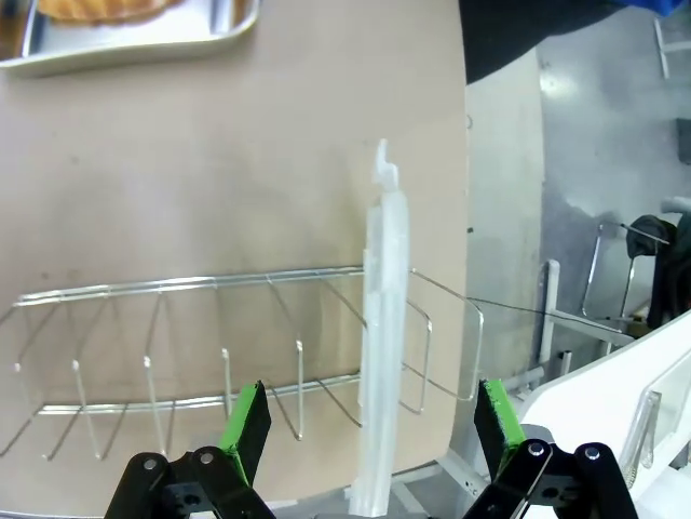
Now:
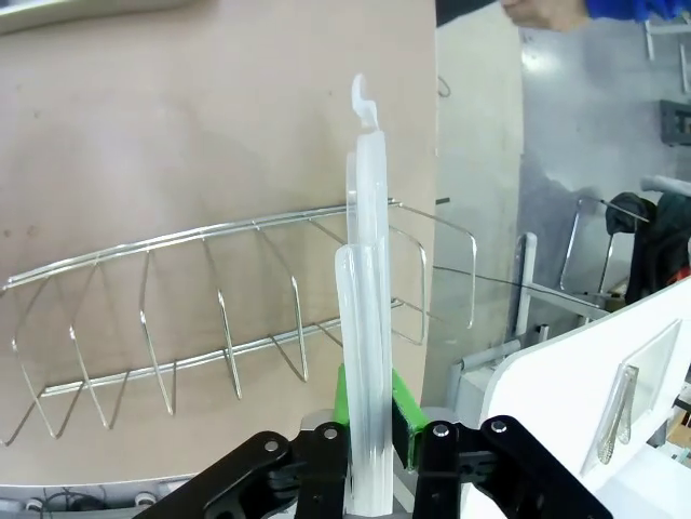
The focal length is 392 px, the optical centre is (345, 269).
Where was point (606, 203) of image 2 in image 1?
[626, 227]
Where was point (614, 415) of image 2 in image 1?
[637, 441]
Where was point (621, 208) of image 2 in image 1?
[641, 231]
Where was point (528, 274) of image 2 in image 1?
[551, 301]
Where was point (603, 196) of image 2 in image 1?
[623, 220]
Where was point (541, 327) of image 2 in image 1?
[564, 353]
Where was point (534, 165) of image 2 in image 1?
[556, 192]
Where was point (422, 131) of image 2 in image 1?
[451, 177]
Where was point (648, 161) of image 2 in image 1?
[667, 181]
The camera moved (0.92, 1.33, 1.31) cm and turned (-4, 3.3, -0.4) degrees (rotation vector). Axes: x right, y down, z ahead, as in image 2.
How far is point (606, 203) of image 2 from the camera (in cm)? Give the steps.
In image 1: (626, 227)
Lens distortion: too large to triangulate
Estimated depth ≈ 159.1 cm
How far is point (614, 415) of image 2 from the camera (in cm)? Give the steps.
In image 1: (637, 441)
Lens distortion: too large to triangulate
Estimated depth ≈ 63.7 cm
